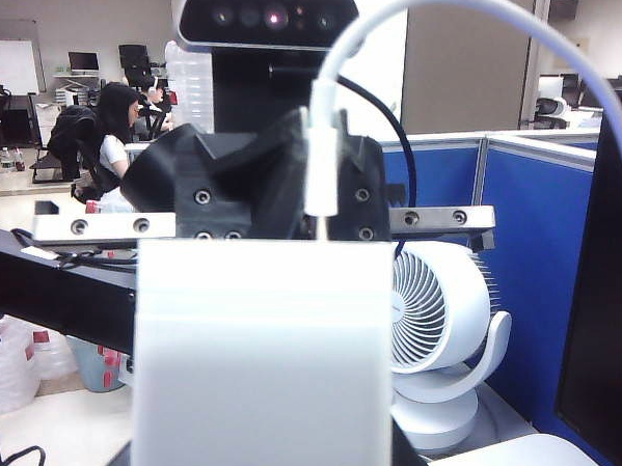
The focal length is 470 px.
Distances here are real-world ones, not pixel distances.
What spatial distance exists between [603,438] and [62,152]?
237.4 centimetres

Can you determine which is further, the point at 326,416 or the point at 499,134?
the point at 499,134

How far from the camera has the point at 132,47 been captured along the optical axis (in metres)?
4.891

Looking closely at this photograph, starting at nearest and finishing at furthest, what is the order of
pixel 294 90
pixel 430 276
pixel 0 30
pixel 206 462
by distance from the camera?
1. pixel 206 462
2. pixel 294 90
3. pixel 430 276
4. pixel 0 30

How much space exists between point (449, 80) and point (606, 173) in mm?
1300

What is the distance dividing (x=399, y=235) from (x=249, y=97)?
8.7cm

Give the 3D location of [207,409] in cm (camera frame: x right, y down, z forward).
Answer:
(-1.9, 3.2, 8.6)

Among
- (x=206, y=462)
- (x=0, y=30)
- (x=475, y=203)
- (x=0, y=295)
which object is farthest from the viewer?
(x=0, y=30)

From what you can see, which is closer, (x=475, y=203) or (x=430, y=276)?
(x=430, y=276)

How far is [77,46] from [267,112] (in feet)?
17.653

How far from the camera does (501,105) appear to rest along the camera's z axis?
1688mm

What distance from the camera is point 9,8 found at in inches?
175.18

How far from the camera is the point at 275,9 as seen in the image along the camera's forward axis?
0.631ft

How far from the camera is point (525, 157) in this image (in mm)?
688

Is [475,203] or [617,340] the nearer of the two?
[617,340]

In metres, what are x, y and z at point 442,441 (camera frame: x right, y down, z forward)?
(0.199, 0.315, 0.712)

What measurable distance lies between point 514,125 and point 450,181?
3.640 feet

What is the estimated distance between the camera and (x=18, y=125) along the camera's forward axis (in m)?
4.400

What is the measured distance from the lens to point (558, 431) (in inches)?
28.01

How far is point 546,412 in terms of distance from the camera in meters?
0.724

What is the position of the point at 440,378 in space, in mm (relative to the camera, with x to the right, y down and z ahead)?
(203, 227, 738)

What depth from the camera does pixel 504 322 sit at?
0.659m

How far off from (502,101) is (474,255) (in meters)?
1.188
